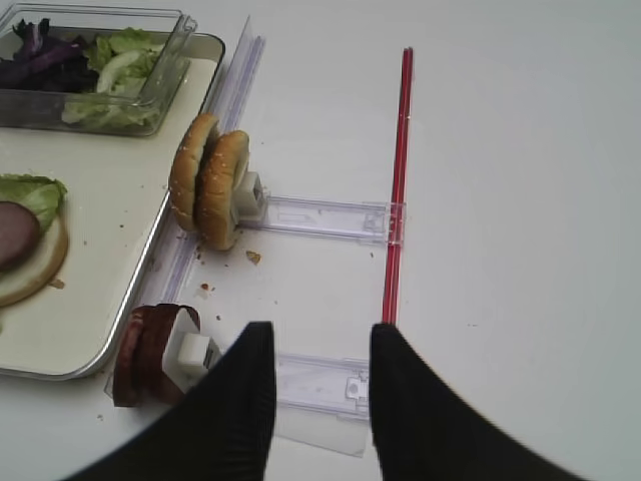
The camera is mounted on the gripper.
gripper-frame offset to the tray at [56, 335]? left 19.0 cm, down 12.9 cm, forward 20.2 cm
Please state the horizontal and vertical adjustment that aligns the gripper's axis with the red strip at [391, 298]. right 5.2 cm, down 11.0 cm
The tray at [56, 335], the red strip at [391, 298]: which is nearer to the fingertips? red strip
